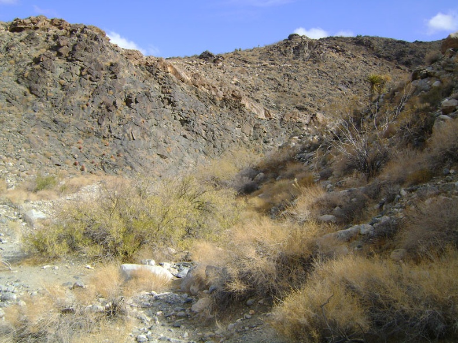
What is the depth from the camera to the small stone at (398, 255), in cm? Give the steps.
Edges: (390, 254), (406, 254)
Physical span across the view ≈ 23.0 cm
Apparent span = 406 − 390 = 16 px
Focal length ≈ 370 px
Depth = focal length × physical span / apparent span = 370 × 23.0 / 16 = 531.9 cm
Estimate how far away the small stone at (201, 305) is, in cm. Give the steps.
Edges: (192, 311), (210, 299)
Physical span across the view ≈ 34.8 cm
Apparent span = √((210 − 192)² + (311 − 299)²) = 22 px
Depth = focal length × physical span / apparent span = 370 × 34.8 / 22 = 585.3 cm
